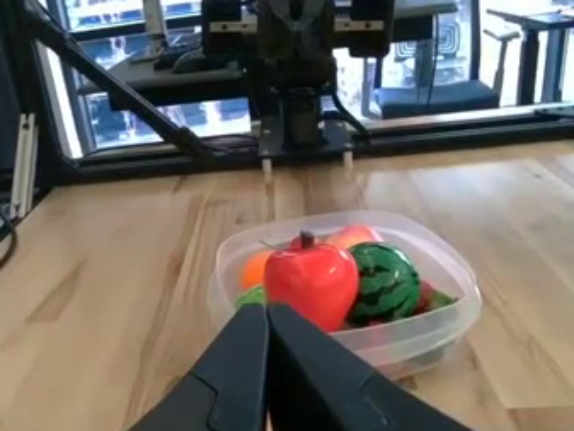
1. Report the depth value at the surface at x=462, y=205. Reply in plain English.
The distance from the camera to the surface at x=462, y=205 is 23.8 inches.
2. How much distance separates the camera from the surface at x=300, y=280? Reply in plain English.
The surface at x=300, y=280 is at a depth of 12.8 inches.
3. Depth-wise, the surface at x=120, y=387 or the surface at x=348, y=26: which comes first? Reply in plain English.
When the surface at x=120, y=387 and the surface at x=348, y=26 are compared by distance to the camera, the closer is the surface at x=120, y=387.
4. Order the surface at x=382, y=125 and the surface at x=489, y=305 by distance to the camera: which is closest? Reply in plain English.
Comparing the surface at x=382, y=125 and the surface at x=489, y=305, the smaller distance from the camera belongs to the surface at x=489, y=305.
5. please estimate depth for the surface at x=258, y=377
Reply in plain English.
Seen from the camera, the surface at x=258, y=377 lies at a depth of 2.9 inches.
